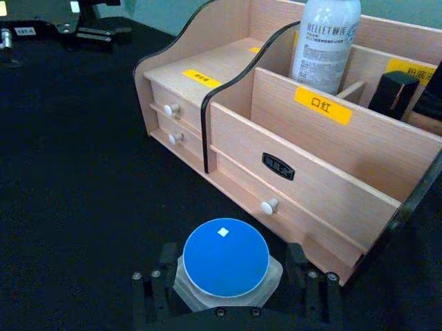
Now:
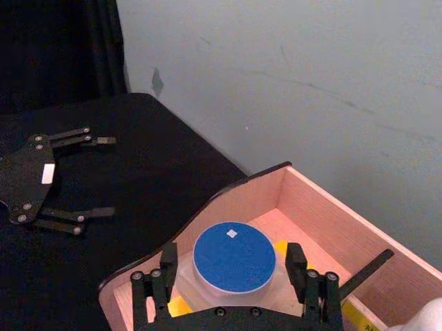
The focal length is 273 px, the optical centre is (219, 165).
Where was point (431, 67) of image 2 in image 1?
out of view
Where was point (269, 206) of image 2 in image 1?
[243, 33]
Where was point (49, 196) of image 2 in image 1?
[80, 22]
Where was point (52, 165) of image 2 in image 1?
[76, 2]
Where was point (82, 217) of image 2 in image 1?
[109, 33]
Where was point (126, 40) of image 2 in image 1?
out of view
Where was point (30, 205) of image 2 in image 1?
[69, 24]
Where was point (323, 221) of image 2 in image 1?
[281, 23]
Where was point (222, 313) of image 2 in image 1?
on the gripper
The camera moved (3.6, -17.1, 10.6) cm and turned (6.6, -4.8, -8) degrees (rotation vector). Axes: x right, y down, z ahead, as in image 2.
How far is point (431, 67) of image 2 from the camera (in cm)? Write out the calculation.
Match in image 1: out of view, so can't triangulate
Estimated depth ≈ 21.5 cm
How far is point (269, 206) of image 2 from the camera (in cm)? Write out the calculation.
Match in image 1: (243, 33)
Lens distortion: small
With the camera's turn undone = (243, 33) rotated by (-6.6, 4.8, 8) degrees = (280, 74)
Shift in y = 74 − 206 = -132 px
Pixels from centre = 74 − 165 = -91 px
Depth = (focal length × move down − pixels from centre × move ahead) ÷ shift = (273 × (-17.1) − (-91) × 10.6) ÷ (-132) = (-4668.3 − (-964.6)) ÷ (-132) = -3703.7 ÷ (-132) = 28.1 cm
